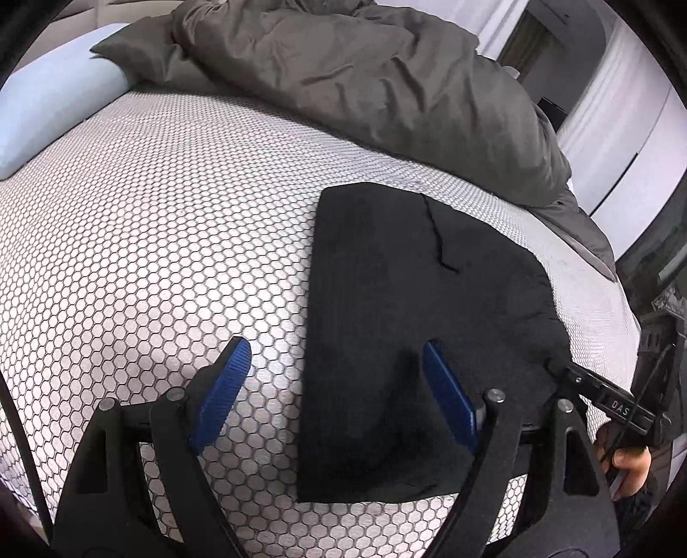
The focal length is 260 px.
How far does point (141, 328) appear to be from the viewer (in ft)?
0.42

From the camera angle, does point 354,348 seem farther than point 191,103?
No

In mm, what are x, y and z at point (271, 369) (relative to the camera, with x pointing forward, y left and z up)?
(145, 41, -58)

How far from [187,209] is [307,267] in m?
0.12

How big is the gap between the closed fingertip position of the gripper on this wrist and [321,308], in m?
0.03

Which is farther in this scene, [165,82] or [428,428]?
[165,82]

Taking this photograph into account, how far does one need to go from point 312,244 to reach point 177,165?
180 millimetres

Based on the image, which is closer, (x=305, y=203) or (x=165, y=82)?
(x=305, y=203)

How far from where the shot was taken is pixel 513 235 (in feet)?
1.30

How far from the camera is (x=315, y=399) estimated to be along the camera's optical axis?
0.412 feet

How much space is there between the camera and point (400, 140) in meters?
0.41

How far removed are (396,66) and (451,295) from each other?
441 millimetres

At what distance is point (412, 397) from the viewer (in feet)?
0.42

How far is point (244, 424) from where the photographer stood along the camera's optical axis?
0.391 feet

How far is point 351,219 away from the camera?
8.30 inches

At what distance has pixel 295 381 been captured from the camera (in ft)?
0.48

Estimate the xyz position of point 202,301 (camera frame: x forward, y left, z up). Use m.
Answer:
(0.155, 0.089, -0.019)

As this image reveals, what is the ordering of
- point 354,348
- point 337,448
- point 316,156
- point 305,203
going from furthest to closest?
point 316,156 → point 305,203 → point 354,348 → point 337,448

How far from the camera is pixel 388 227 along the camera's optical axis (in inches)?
8.34

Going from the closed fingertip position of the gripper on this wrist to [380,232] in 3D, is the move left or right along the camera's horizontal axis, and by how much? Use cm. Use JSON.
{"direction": "right", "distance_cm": 3.2}

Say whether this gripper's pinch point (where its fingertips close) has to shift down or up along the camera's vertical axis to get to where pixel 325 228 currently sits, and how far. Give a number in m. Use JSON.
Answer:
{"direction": "up", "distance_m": 0.068}

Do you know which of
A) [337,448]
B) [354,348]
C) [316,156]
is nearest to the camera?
[337,448]

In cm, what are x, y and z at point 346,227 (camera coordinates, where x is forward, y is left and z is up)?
(20.6, -0.6, 3.5)

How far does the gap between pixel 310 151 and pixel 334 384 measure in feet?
1.01

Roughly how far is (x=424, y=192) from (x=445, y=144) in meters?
0.12

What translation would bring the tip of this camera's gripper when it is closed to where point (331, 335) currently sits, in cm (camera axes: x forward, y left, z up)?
(1.7, 0.4, -0.2)

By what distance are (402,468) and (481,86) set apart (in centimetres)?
54.5
